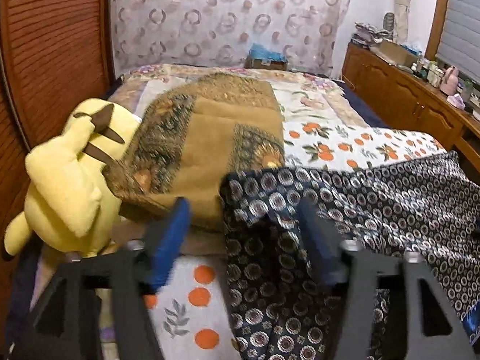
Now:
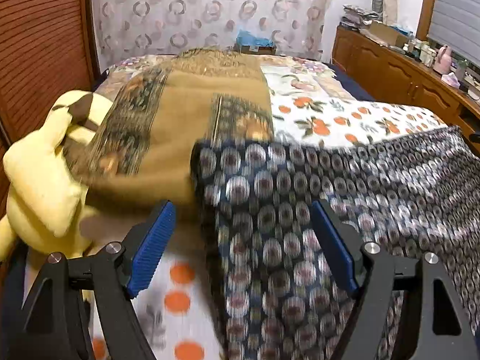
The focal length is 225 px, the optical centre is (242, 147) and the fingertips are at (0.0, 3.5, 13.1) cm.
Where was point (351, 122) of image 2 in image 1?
[353, 148]
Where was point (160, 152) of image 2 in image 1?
[190, 174]
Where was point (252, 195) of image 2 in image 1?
[270, 209]
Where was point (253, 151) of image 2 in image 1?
[267, 177]
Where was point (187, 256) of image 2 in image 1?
[209, 259]
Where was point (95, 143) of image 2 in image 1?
[126, 158]
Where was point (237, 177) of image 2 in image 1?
[256, 199]
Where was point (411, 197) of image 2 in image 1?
[403, 213]
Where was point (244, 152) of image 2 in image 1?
[260, 179]
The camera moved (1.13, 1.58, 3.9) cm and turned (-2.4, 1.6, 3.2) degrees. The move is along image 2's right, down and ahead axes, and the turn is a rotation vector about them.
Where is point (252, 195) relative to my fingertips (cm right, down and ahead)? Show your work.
Same point in image 1: (270, 209)
Lens distortion: too large to triangulate
Depth ≈ 14.4 cm
Right of the camera = (x - centre x) * depth / focal length = (252 - 242) * 14.4 / 225 = 0.6 cm
Down from the camera = (y - centre y) * depth / focal length = (195 - 147) * 14.4 / 225 = 3.1 cm
Offset = (right, down, depth) - fingertips = (0.6, 3.1, 14.4) - (0.0, 3.5, 13.1) = (0.6, -0.4, 1.3) cm
Between the fingers? maybe
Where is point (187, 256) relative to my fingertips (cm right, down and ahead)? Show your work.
Same point in image 1: (209, 259)
Lens distortion: too large to triangulate
Depth ≈ 15.6 cm
Right of the camera ≈ -4.3 cm
Down from the camera ≈ 8.5 cm
Offset = (right, down, depth) - fingertips = (-4.3, 8.5, 15.6) - (0.0, 3.5, 13.1) = (-4.3, 5.0, 2.5) cm
Between the fingers? no
